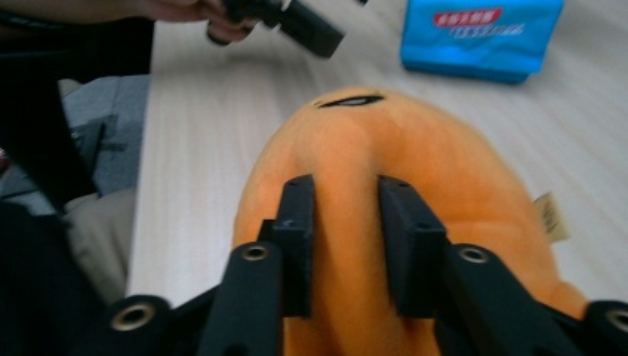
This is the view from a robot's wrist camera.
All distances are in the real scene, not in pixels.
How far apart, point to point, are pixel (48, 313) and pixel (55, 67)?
212 mm.

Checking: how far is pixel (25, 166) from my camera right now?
371 mm.

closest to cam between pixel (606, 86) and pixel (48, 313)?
Pixel (48, 313).

